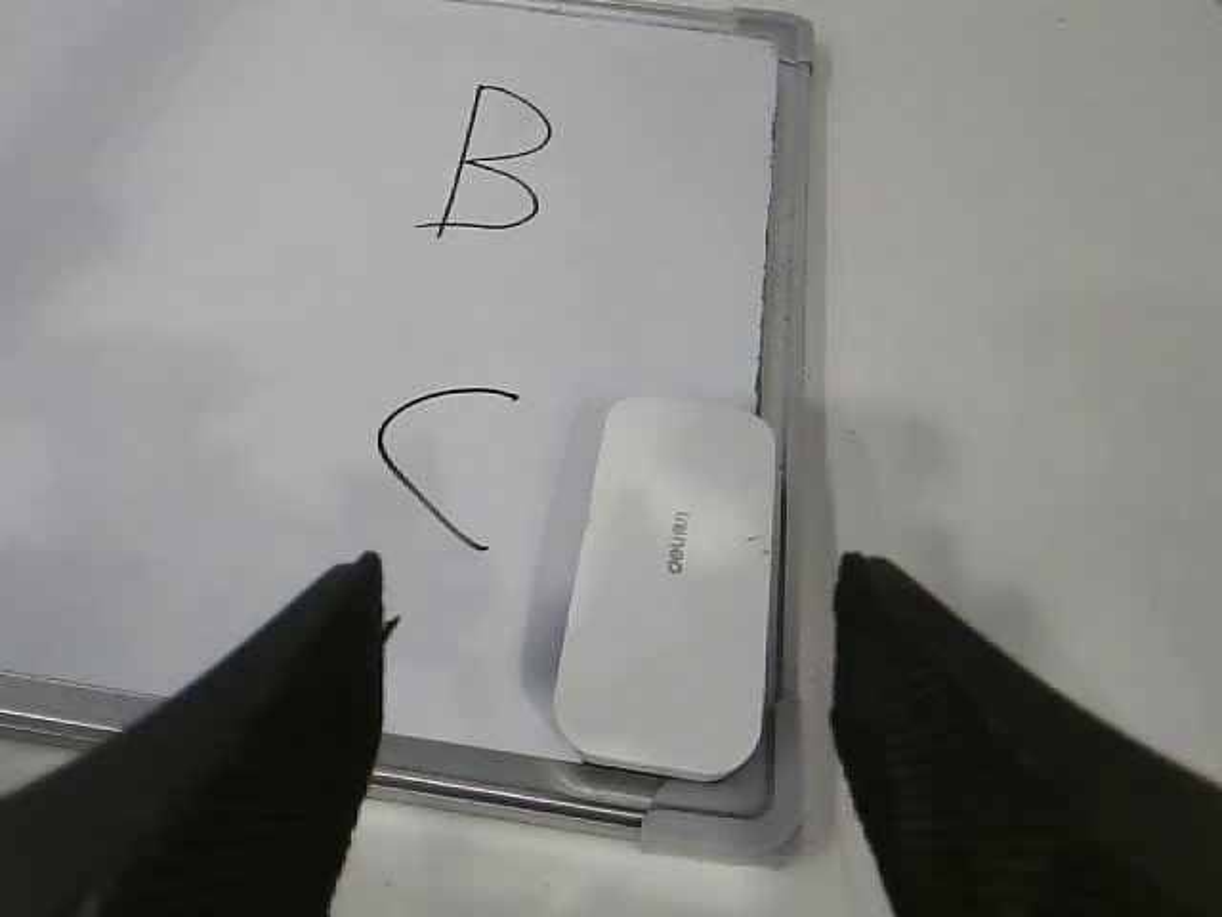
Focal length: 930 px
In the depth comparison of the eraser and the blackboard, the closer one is the eraser.
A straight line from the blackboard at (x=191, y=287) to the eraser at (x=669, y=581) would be 24.6 cm long.
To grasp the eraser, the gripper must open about 6.0 cm.
